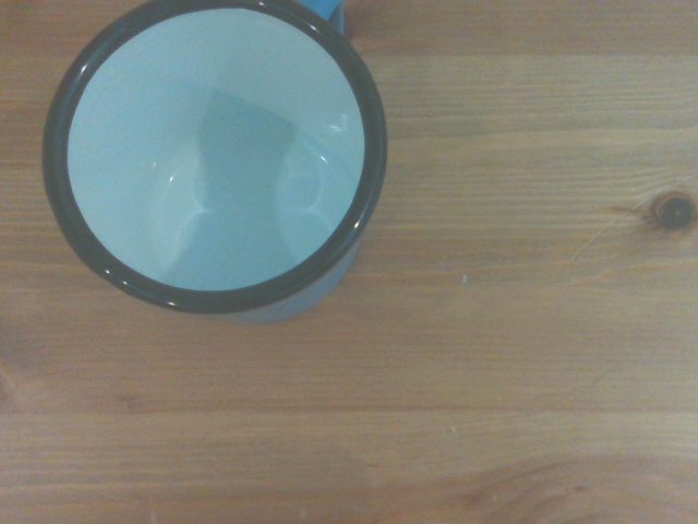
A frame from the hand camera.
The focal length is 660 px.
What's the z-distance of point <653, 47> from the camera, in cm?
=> 26.4 cm
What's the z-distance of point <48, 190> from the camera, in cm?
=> 17.3 cm
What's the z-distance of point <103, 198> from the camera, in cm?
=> 19.8 cm
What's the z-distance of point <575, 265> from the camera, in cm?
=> 24.9 cm
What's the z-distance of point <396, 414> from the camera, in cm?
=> 23.9 cm
